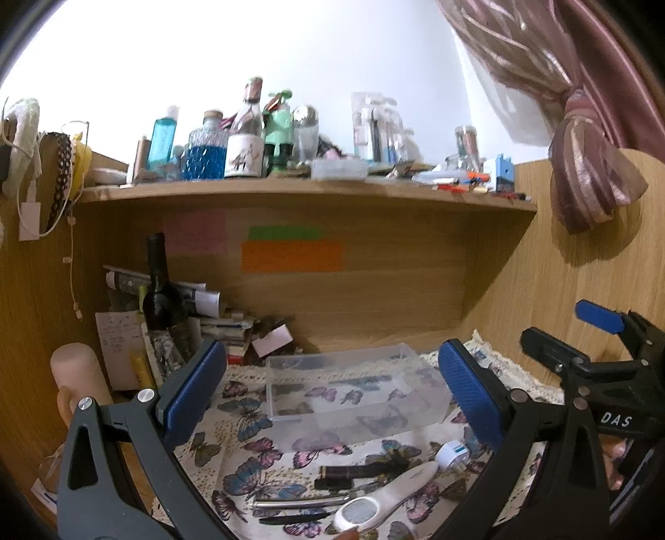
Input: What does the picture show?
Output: Black gripper jaws with blue pads reach toward a cluttered wooden desk with a butterfly-patterned cloth, a clear plastic bin and assorted small items, below a shelf of bottles.
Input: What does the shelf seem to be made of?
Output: Light brown wood or wood veneer
Input: Compute the norm of the vector from the surface at (344,437) to the spot at (452,455). Answer in meters.
Output: Approximately 0.144 meters
